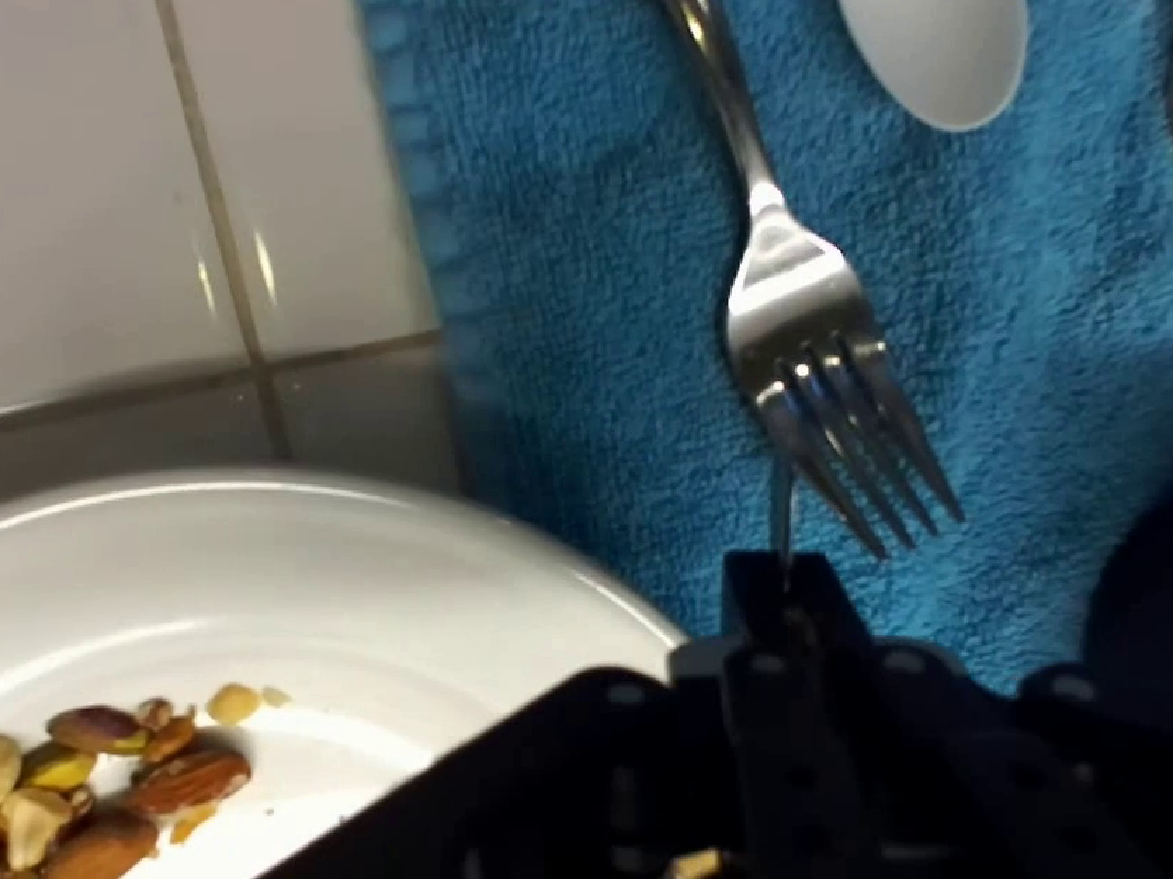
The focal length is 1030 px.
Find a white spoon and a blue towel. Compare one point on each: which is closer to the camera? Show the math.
White spoon: pixel (934, 30), depth ≈ 19.0 cm
Blue towel: pixel (1141, 357), depth ≈ 21.0 cm
Depths: 19.0 < 21.0
Closer: white spoon
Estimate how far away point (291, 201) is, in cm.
18.2
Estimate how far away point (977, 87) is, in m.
0.19
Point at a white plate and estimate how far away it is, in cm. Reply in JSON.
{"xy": [167, 584], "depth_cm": 17.0}
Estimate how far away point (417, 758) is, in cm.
19.0
